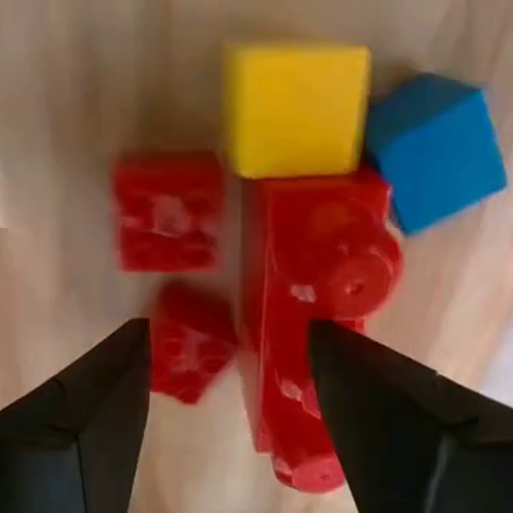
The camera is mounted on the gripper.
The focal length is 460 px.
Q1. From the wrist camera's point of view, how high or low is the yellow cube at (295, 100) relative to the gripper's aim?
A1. up: 52 mm

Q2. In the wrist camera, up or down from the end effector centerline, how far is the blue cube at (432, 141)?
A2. up: 42 mm

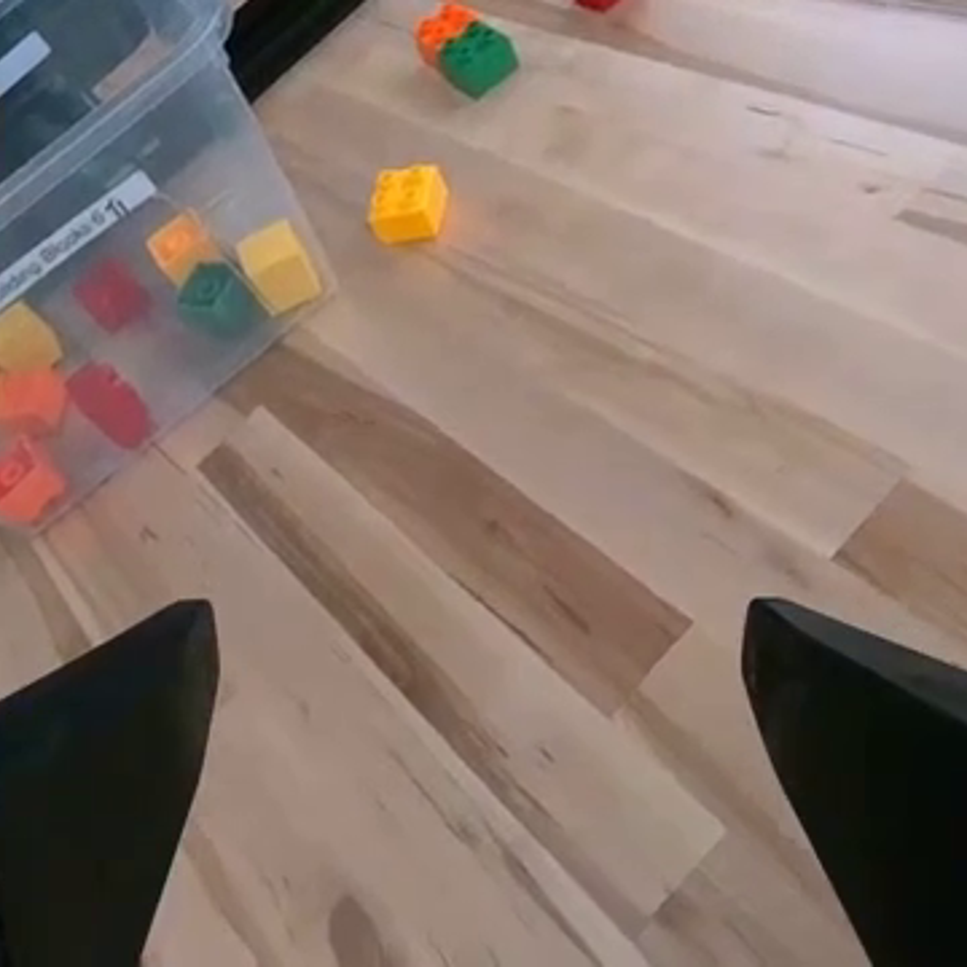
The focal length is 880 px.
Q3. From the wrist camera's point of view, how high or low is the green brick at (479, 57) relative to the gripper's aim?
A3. up: 107 mm

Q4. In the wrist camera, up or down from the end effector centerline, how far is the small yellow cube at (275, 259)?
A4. up: 11 mm

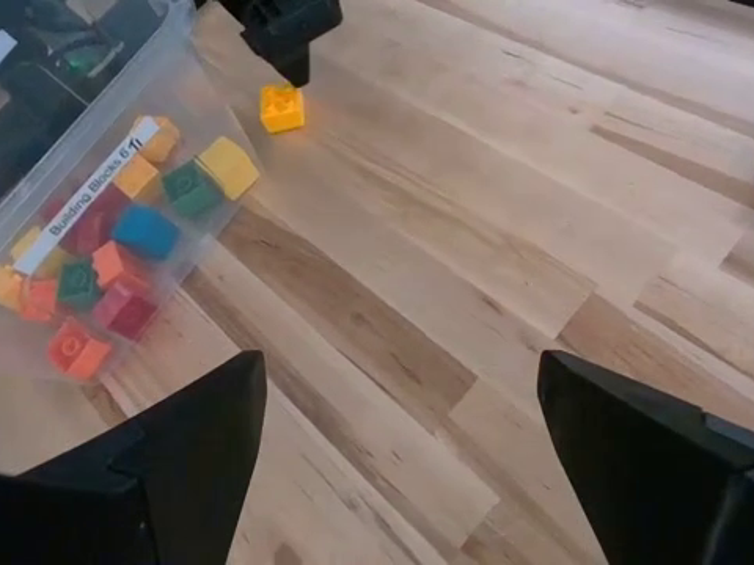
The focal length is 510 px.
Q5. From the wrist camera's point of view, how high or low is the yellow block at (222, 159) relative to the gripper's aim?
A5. up: 10 mm

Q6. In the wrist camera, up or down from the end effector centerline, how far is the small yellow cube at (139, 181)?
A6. up: 4 mm

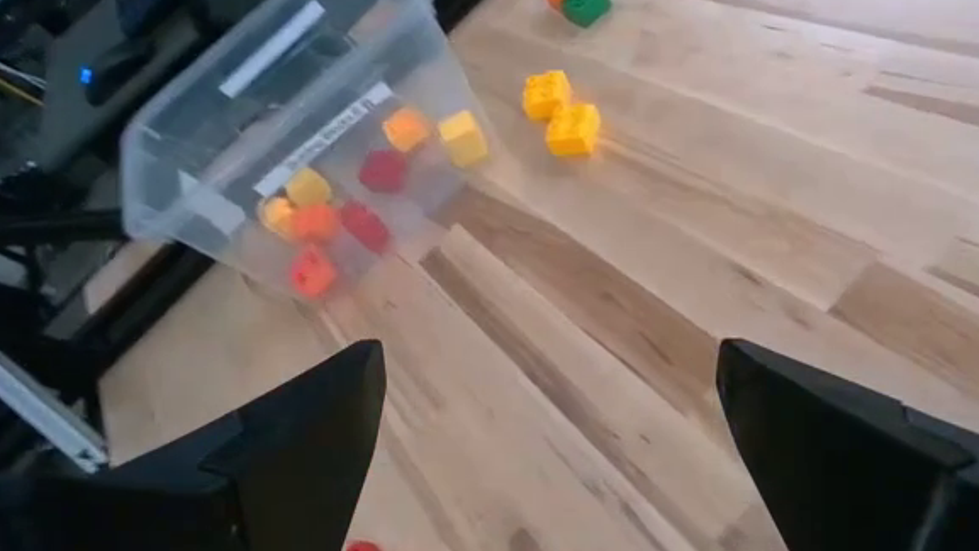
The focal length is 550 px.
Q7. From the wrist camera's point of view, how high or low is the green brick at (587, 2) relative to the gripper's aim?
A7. up: 103 mm

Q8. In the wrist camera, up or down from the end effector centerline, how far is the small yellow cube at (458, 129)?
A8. up: 6 mm

